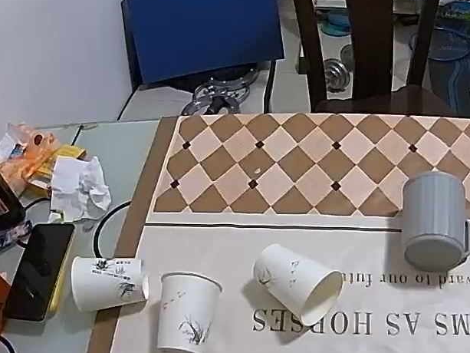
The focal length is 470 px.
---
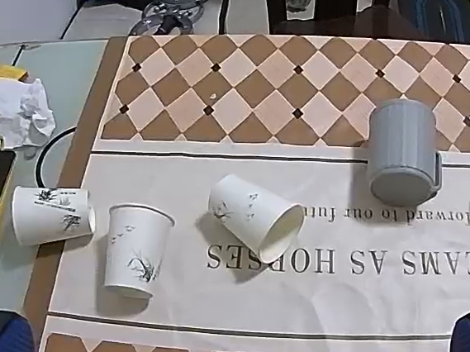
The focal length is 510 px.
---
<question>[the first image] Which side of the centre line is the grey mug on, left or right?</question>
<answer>right</answer>
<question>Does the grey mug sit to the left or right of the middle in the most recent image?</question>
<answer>right</answer>
